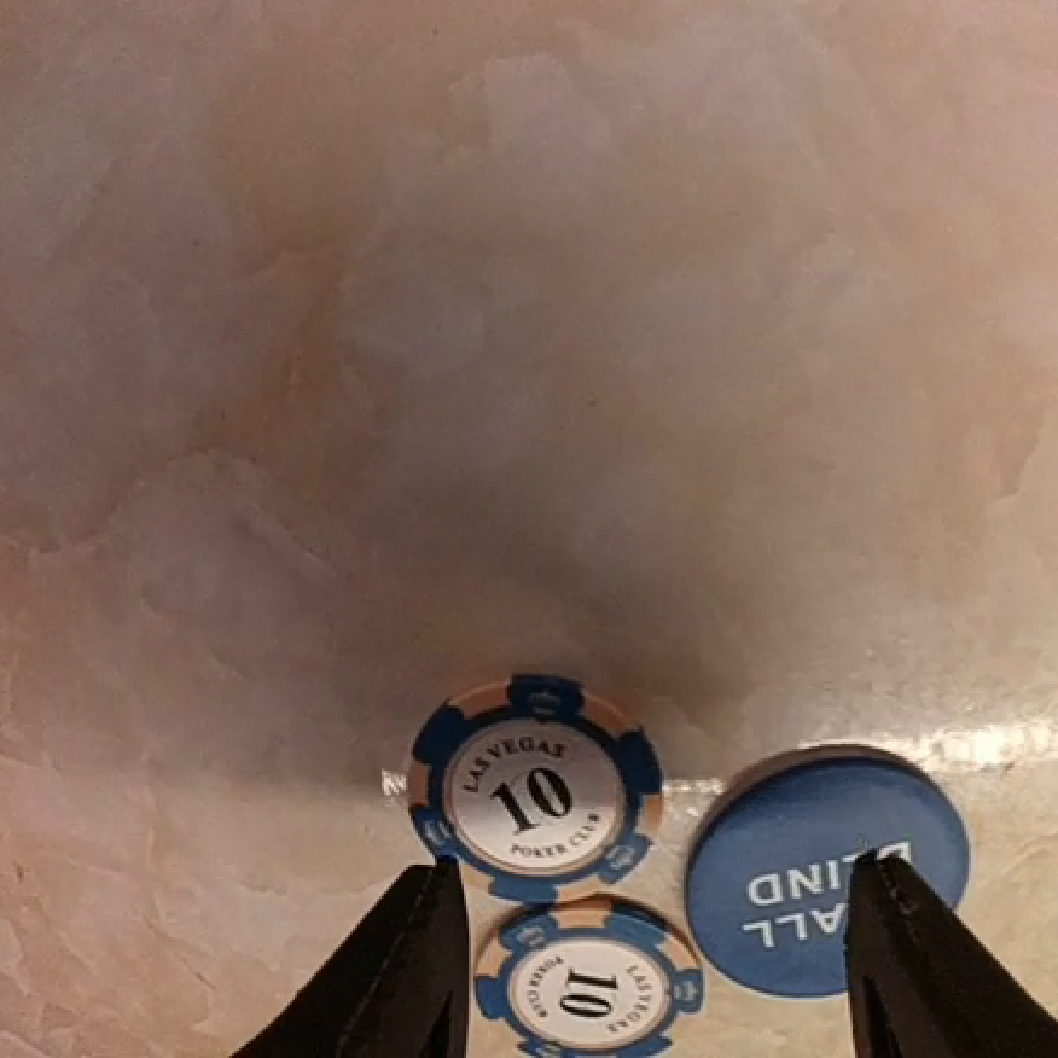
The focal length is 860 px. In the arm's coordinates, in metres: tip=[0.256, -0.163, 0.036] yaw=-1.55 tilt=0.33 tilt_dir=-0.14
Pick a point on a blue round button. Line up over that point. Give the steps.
Blue round button: pixel (769, 875)
Where the gripper would land: (642, 785)
Offset right in the image ≈ 0.021 m
Offset up in the image ≈ -0.017 m
Image right, in the arm's axes = (cos(yaw), sin(yaw)) = (cos(-1.55), sin(-1.55)) = (0.021, -1.000)
Image up, in the arm's axes = (-sin(yaw), cos(yaw)) = (1.000, 0.021)
Move = offset right × image right + offset up × image up = 0.021 × (0.021, -1.000) + (-0.017) × (1.000, 0.021) = (-0.017, -0.021) m
New position = tip + move = (0.256, -0.163) + (-0.017, -0.021) = (0.239, -0.184) m
Distance to move = √((-0.017)² + (-0.021)²) = 0.027 m
Already lined up (within 0.02 m)? 0.027 ≥ 0.02, so no
